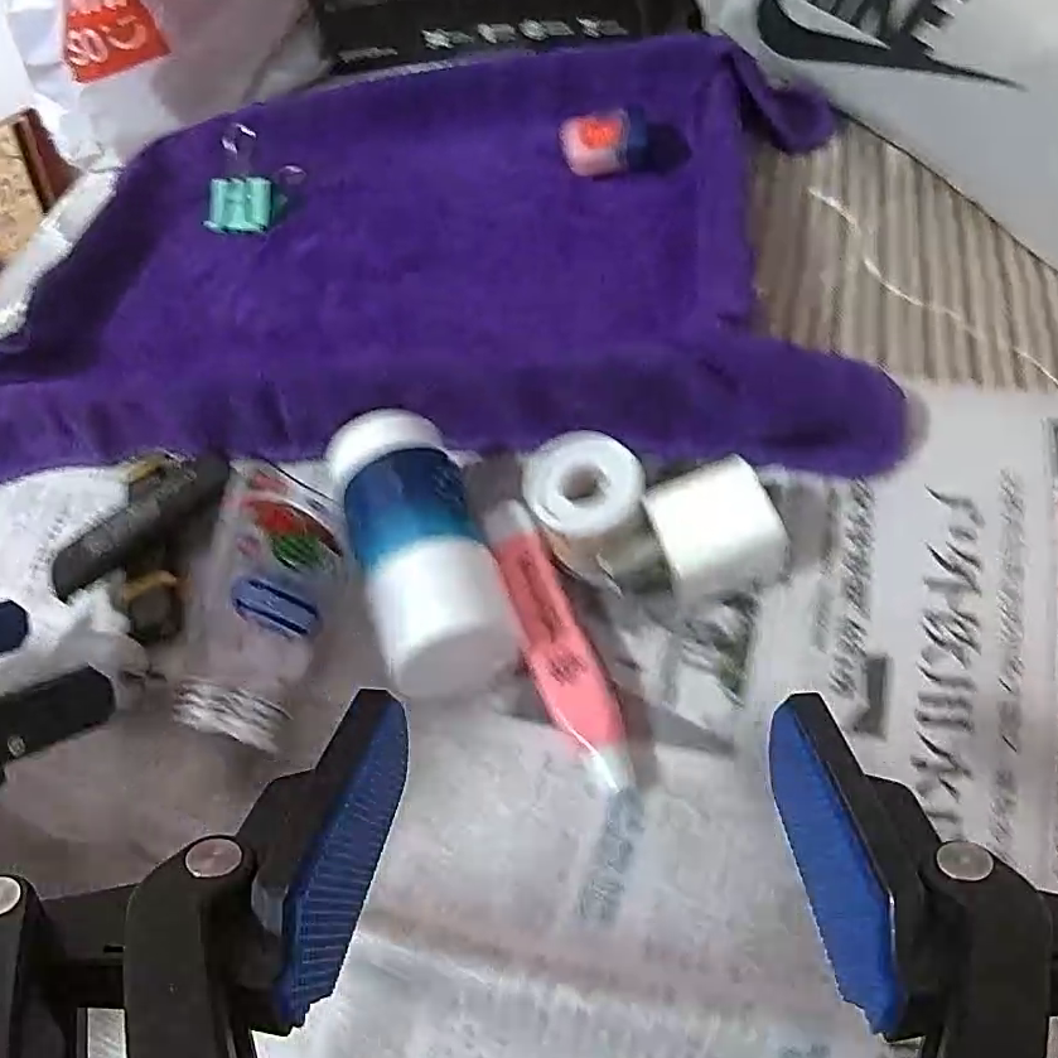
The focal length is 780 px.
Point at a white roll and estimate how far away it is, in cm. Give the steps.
Position in the image: (583, 486)
Edges: (539, 523), (638, 461)
Span in pixels = √((638 − 539)² + (523 − 461)²) = 117 px
Actual span ≈ 2.9 cm
Depth = focal length × actual span / span in pixels = 780 × 2.9 / 117 = 19.3 cm
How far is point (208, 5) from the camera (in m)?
0.349
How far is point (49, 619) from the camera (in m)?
0.238
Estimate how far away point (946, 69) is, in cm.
22.8
